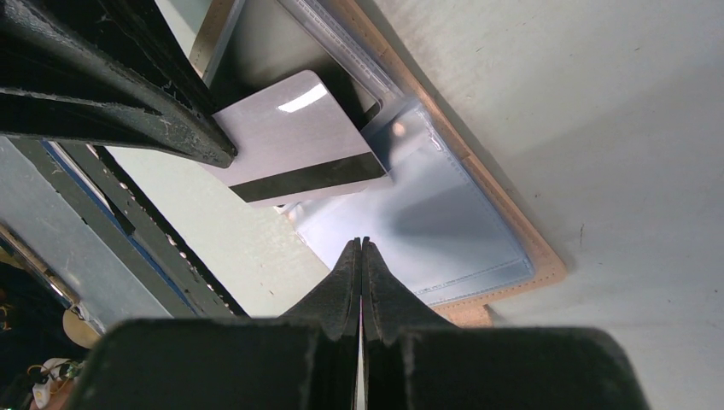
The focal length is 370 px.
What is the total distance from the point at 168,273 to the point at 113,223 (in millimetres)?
62

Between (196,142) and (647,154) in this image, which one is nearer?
(647,154)

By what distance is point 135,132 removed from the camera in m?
0.135

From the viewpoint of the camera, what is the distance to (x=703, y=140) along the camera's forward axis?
0.304ft

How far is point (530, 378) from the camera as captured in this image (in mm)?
30

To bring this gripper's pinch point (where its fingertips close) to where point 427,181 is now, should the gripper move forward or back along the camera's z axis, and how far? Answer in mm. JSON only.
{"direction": "back", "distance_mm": 18}

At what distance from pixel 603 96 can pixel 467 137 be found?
3.9 centimetres

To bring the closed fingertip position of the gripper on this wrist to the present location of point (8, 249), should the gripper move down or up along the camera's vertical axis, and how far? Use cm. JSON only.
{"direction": "down", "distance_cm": 5.2}

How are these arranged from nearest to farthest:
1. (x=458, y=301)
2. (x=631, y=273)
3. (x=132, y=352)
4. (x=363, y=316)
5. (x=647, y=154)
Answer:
(x=132, y=352) → (x=363, y=316) → (x=647, y=154) → (x=631, y=273) → (x=458, y=301)

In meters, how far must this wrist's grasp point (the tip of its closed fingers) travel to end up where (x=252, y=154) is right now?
0.058

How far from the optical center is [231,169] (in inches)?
6.38

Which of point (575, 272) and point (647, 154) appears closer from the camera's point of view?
point (647, 154)

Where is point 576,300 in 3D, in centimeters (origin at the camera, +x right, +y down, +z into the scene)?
(7.9, 3.6, 13.7)

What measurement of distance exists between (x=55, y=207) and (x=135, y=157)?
204 mm

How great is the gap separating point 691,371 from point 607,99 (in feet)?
0.350

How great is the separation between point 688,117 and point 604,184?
2.6 cm

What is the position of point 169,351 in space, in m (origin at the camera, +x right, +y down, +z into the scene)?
(-0.017, 0.013, 0.031)

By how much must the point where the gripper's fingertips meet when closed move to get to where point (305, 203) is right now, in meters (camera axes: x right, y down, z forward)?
(-0.026, -0.018, 0.021)

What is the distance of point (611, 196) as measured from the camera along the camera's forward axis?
0.111 metres

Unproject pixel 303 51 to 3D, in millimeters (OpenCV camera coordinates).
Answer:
(-20, -50, 120)

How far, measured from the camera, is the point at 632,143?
100 millimetres

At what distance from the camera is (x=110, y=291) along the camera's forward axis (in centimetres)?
44.8

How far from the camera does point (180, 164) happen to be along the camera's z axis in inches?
8.64

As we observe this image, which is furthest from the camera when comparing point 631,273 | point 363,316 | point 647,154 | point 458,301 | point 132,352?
point 458,301

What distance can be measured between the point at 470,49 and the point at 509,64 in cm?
1.2

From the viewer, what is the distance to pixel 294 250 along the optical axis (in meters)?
0.210

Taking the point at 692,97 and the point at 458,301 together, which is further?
the point at 458,301
